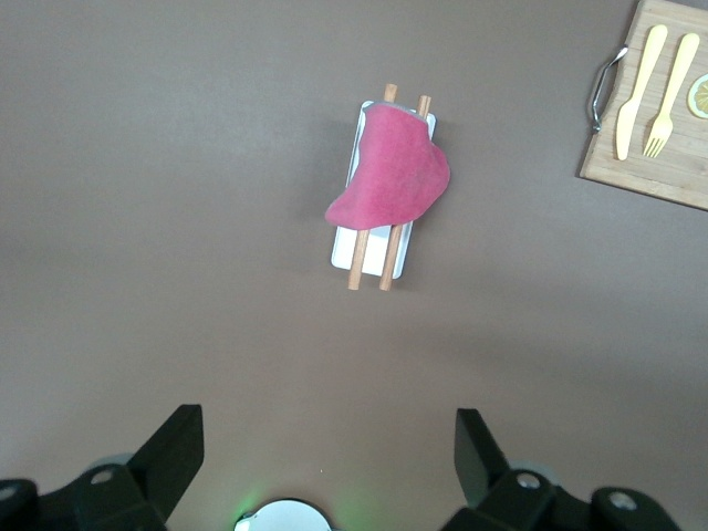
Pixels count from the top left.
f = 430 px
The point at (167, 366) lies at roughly 688 mm from the camera.
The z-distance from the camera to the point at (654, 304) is 644 mm.
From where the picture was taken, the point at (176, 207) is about 642 mm away.
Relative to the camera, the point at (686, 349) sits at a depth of 654 mm.
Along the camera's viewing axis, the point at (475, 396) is 679 mm out.
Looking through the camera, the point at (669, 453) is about 685 mm away.
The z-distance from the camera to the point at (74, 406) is 705 mm.
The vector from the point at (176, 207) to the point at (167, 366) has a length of 256 mm.
